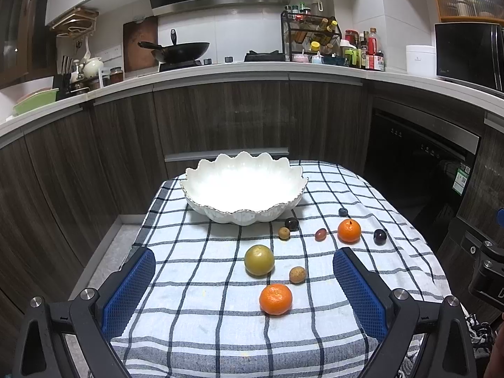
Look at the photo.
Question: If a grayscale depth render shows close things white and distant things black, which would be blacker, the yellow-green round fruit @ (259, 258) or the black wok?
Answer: The black wok.

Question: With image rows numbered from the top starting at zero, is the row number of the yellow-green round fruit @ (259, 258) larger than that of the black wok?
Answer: Yes.

